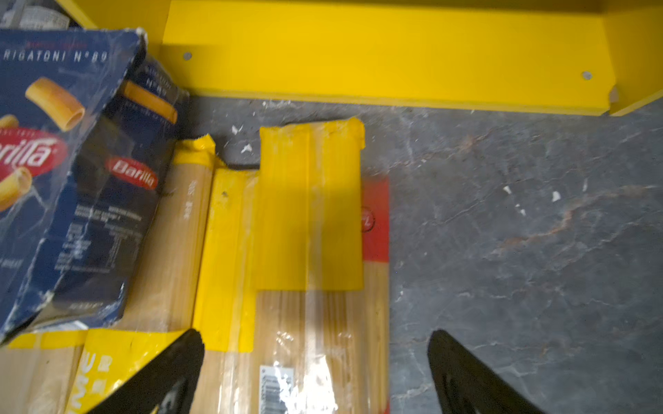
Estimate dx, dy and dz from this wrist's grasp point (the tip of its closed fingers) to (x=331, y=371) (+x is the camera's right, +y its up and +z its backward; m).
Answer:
(0.010, -0.056, -0.065)

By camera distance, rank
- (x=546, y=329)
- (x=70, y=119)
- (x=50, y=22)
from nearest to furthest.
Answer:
(x=70, y=119) → (x=546, y=329) → (x=50, y=22)

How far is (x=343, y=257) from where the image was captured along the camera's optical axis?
0.17 metres

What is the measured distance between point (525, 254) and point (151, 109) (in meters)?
0.35

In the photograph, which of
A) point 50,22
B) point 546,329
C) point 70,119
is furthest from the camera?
point 50,22

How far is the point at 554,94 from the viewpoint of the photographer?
9.58 inches

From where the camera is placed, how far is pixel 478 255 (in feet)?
0.72

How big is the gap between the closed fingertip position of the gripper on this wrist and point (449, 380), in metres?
0.05

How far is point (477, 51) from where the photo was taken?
25.4cm

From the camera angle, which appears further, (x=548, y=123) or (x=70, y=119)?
(x=548, y=123)

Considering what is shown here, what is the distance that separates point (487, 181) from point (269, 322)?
0.789 ft

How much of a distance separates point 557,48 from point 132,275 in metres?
0.46

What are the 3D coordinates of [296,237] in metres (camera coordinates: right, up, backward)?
(-0.017, -0.022, -0.178)

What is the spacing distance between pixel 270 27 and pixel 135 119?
17.5 centimetres

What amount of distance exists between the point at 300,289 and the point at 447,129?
215mm

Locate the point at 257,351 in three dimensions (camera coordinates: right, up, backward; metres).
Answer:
(-0.044, -0.098, -0.169)

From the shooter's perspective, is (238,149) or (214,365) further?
(238,149)

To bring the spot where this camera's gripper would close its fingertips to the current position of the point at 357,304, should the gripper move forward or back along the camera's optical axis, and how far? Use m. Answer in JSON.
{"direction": "forward", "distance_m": 0.080}

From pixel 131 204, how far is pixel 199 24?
0.21 m

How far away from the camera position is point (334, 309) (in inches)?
6.56

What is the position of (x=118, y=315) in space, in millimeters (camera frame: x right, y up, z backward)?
(-141, -72, -165)

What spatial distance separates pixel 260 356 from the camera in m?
0.17

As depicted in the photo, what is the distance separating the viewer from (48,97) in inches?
6.55

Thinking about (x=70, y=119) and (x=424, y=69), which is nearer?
(x=70, y=119)

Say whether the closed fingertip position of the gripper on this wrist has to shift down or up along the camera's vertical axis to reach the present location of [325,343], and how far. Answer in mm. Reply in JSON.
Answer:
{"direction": "down", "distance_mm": 39}

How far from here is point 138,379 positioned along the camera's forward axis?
0.07 m

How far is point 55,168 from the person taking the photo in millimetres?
146
